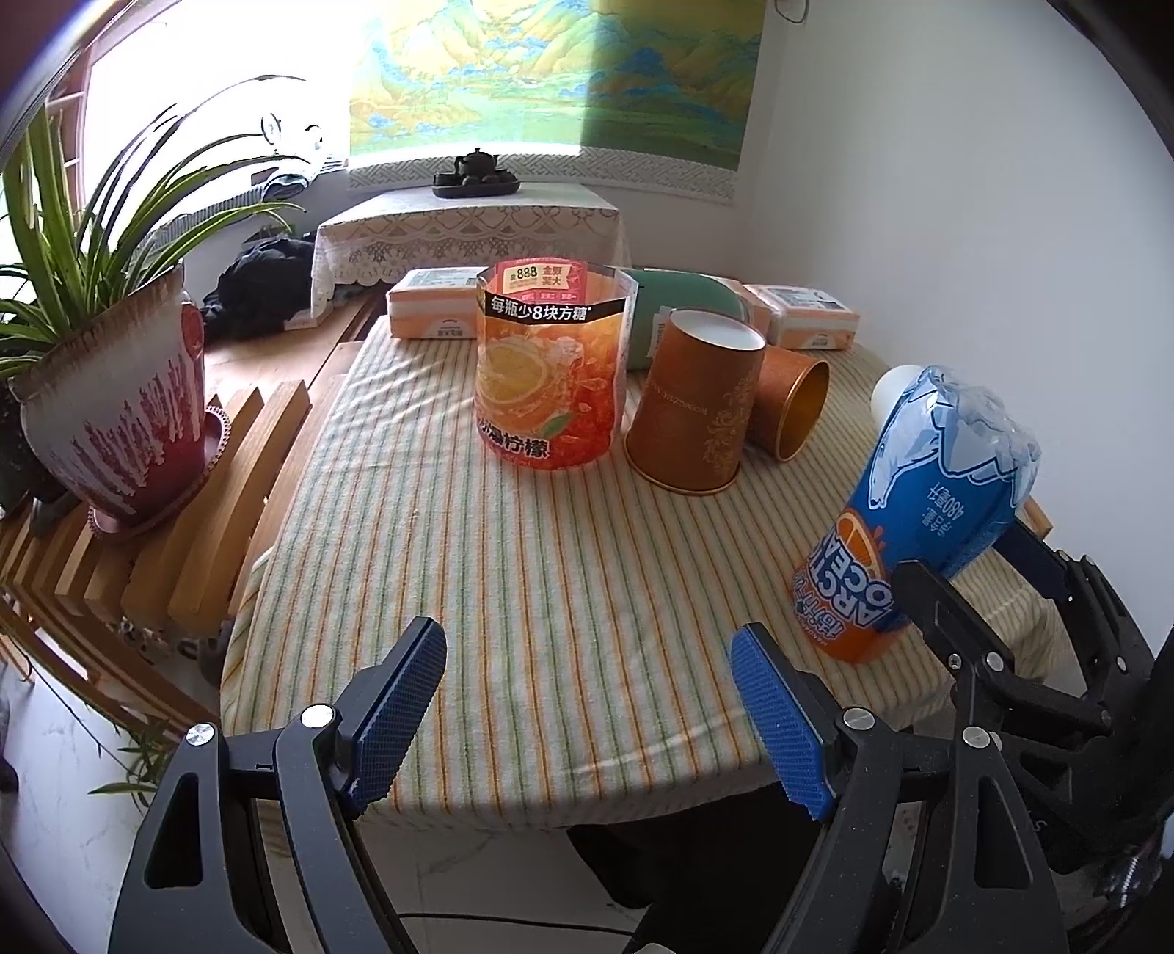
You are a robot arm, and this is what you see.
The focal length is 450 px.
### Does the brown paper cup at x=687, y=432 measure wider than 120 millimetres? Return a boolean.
False

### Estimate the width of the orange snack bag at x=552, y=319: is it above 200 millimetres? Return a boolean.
False

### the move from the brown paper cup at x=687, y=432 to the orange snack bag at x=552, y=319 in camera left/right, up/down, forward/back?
65 millimetres left; 42 millimetres up; 43 millimetres back.

